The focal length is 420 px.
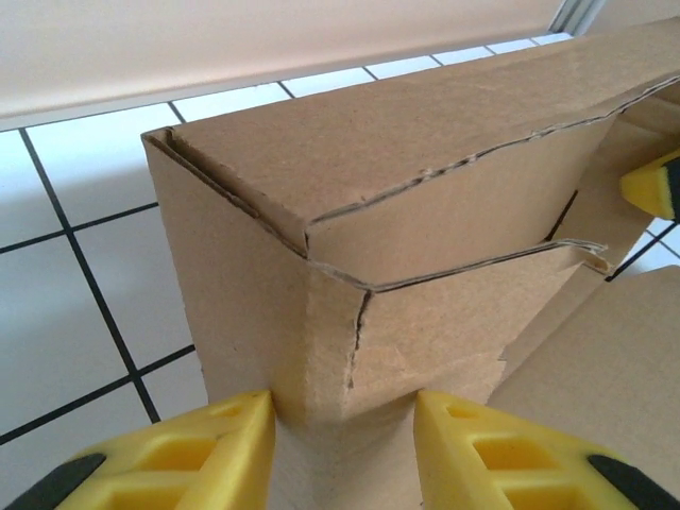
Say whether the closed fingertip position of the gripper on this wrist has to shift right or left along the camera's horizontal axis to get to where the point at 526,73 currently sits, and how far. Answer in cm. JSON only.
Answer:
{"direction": "right", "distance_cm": 5.8}

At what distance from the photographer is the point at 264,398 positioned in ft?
0.28

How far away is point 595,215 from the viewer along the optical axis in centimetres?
28.5

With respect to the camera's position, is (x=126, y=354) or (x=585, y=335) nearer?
(x=126, y=354)

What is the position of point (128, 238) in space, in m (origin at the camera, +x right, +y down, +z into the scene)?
(-0.123, -0.011, 0.246)

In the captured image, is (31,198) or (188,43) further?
(188,43)

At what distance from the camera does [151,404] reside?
0.639 feet

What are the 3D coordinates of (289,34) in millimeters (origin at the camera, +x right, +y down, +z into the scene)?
(-45, -208, 390)

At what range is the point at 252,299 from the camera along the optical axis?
81 mm

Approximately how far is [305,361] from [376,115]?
0.06 m

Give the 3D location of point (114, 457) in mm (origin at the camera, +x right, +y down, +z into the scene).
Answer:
(-34, 31, 64)

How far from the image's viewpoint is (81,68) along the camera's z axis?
12.10 inches

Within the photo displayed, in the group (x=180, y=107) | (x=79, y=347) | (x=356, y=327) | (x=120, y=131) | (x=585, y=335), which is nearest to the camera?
(x=356, y=327)

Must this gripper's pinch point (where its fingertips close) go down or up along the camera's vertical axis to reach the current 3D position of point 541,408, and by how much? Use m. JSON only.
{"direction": "down", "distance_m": 0.050}

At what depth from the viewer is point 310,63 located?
42.1 cm

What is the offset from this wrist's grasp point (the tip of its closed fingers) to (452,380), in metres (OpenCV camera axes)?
(0.025, -0.006, 0.003)

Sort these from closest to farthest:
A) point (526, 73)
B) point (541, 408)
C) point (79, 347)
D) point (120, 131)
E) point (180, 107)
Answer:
point (526, 73)
point (79, 347)
point (541, 408)
point (120, 131)
point (180, 107)

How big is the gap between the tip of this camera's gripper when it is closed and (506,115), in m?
0.08

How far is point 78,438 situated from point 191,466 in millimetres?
144

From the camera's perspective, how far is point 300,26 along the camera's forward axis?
0.39 m

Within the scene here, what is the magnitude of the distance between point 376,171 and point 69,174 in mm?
260

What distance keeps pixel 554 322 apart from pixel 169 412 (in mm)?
236

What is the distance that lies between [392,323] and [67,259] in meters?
0.23

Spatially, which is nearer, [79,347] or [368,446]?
[368,446]

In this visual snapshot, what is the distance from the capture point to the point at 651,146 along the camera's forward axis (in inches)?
9.73

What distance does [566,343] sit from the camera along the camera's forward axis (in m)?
0.27

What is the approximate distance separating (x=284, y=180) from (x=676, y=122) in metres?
0.27
